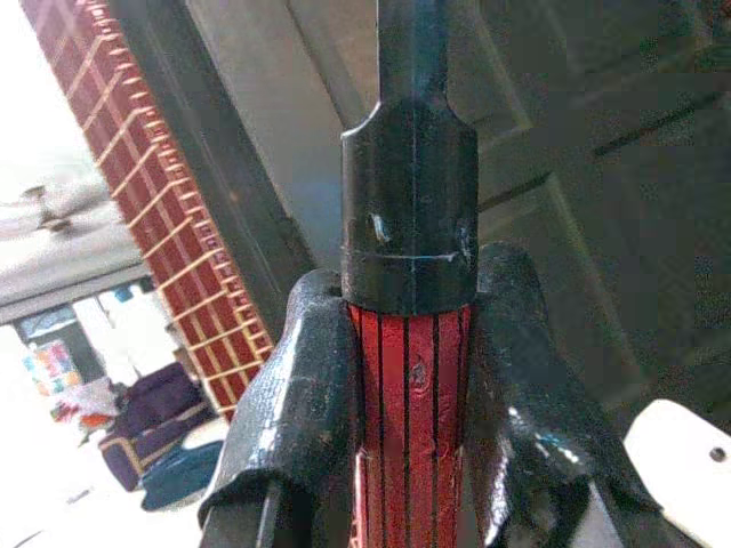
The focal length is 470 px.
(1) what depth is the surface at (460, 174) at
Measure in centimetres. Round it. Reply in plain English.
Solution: That's 7 cm.
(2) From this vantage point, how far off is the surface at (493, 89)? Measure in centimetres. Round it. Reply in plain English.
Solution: I'd estimate 68 cm.
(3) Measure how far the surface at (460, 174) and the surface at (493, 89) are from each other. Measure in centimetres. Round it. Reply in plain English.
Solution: roughly 68 cm
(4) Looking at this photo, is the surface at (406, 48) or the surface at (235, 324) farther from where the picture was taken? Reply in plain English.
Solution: The surface at (235, 324) is the more distant one.
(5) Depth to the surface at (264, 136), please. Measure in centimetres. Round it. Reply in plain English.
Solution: About 64 cm from the camera.
